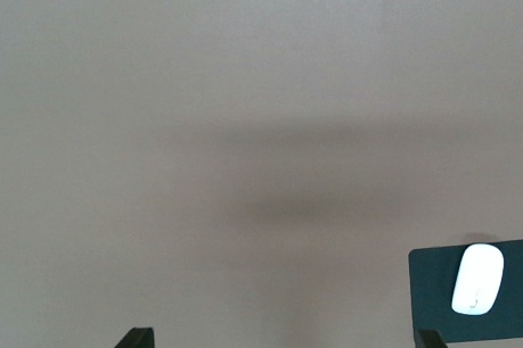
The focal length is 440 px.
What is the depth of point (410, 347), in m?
0.667
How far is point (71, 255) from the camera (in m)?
0.646
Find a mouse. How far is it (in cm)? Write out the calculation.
Location: (483, 261)
Edges: (458, 274), (499, 285)
Size in the image = √((499 − 458)² + (285 − 274)²) = 42 px
Physical size ≈ 5.8 cm
Distance = focal length × physical size / size in the image = 440 × 5.8 / 42 = 60.8 cm
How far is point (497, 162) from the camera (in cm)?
57.0
